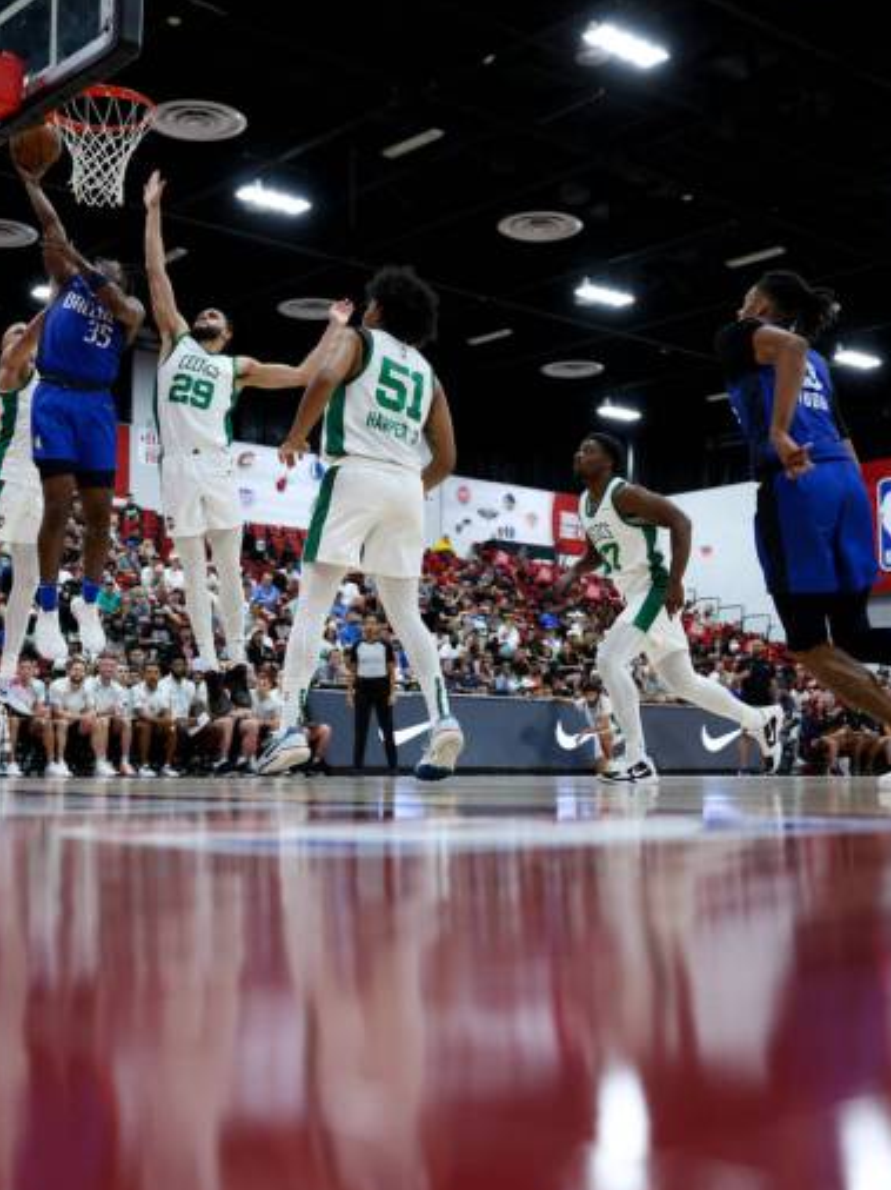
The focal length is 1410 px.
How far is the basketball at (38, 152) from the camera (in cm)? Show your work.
Edges: (40, 122), (40, 177)
True size ≈ 25.8 cm
Size in pixels = 177 - 122 = 55 px
Depth = focal length · true size / size in pixels = 1410 · 25.8 / 55 = 661.4 cm
